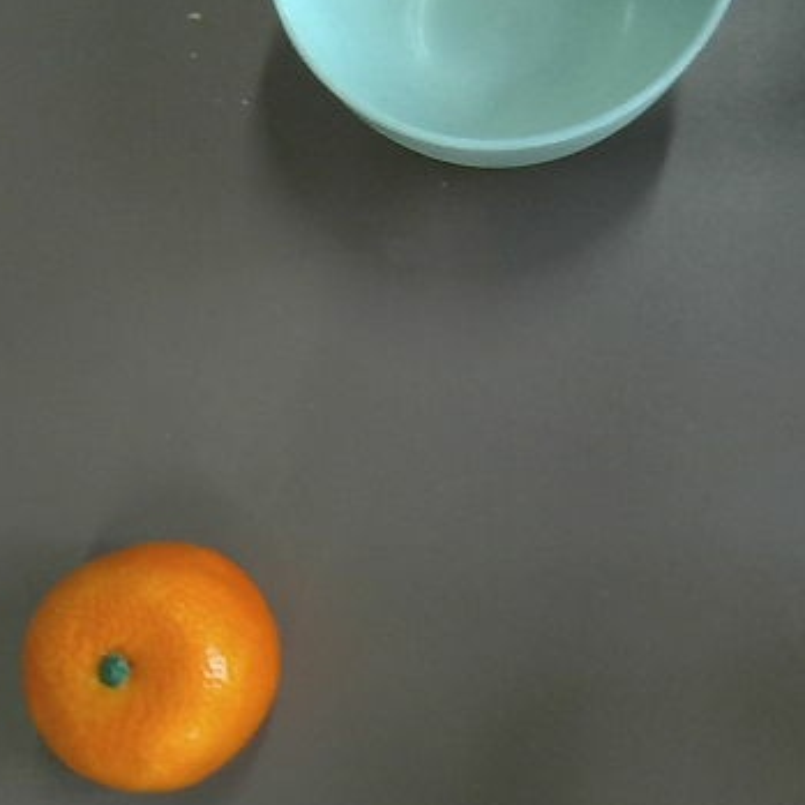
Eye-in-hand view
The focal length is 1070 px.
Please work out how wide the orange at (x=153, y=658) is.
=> It's about 2.8 inches across.
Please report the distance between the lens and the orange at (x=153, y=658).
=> Looks like 11.4 inches.
